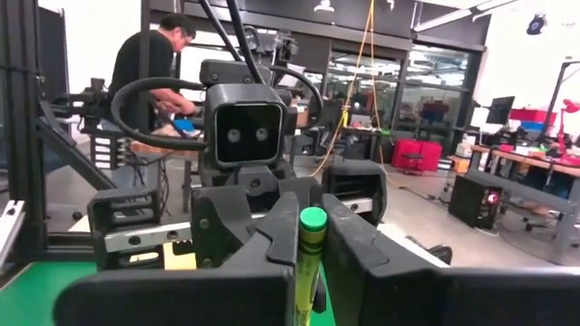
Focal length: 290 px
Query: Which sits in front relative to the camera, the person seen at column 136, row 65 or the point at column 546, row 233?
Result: the person seen at column 136, row 65
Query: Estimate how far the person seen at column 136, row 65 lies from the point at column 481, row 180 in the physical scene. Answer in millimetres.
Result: ~3375mm
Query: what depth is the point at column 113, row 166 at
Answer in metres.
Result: The point at column 113, row 166 sits about 1.560m away.
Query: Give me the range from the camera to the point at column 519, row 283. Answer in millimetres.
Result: I'd say 35mm.
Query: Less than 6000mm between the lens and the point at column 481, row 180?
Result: yes
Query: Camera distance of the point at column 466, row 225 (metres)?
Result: Depth: 3.141m.
